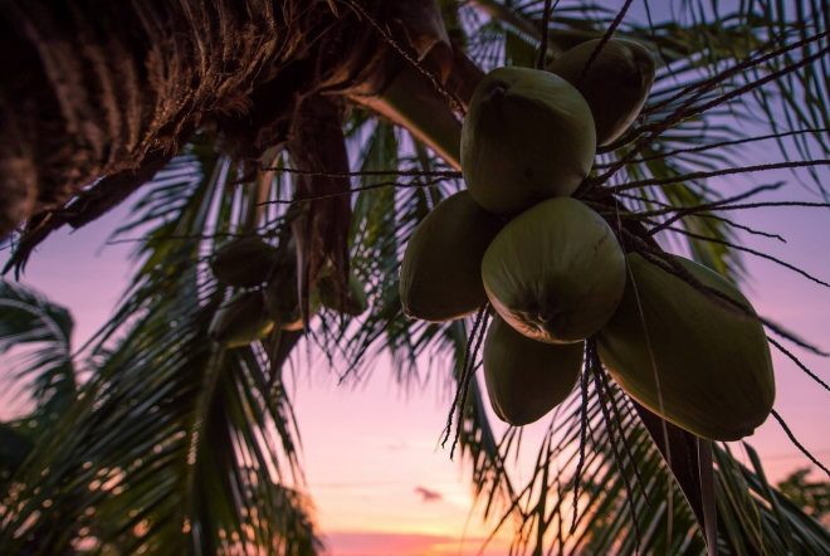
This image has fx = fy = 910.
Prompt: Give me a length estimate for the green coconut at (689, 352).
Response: ~24.9 centimeters

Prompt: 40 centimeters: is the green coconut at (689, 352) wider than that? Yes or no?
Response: No

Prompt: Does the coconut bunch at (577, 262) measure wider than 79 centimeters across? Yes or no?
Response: No

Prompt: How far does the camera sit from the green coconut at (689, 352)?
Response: ~104.4 centimeters

